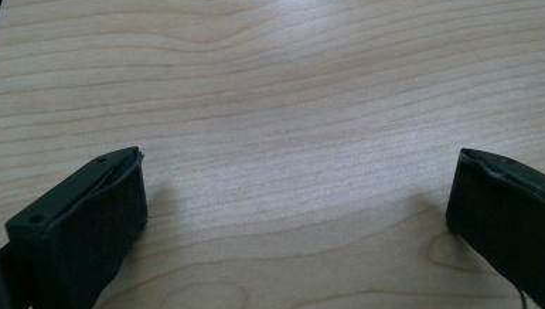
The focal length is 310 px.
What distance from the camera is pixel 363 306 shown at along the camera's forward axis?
0.09 m

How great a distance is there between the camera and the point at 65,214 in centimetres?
5.7

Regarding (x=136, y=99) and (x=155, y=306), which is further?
(x=136, y=99)

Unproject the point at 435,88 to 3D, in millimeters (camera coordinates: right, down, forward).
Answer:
(61, -25, 117)

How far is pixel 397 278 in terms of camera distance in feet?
0.30

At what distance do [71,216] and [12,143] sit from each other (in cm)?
7.4

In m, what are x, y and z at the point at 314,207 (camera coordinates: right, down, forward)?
(0.013, 0.017, 0.098)

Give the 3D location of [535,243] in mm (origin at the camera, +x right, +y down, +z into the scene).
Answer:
(53, 18, 63)

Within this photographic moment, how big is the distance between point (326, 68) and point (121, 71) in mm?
80

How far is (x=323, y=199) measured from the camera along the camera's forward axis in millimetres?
100

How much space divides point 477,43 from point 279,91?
0.08 metres

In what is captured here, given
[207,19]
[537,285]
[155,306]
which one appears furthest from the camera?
[207,19]

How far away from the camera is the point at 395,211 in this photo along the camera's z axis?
0.10 meters

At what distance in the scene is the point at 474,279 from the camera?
91 millimetres

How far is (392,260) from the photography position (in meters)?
0.09

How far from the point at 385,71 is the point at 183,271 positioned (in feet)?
0.33

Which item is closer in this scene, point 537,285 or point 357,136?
point 537,285

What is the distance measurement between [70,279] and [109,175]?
0.02 meters

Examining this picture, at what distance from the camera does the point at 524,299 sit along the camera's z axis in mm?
88

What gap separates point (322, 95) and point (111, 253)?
0.278 feet

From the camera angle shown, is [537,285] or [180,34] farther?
[180,34]

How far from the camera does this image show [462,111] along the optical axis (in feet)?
0.37

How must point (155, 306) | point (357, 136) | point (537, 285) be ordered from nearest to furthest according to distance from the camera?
1. point (537, 285)
2. point (155, 306)
3. point (357, 136)
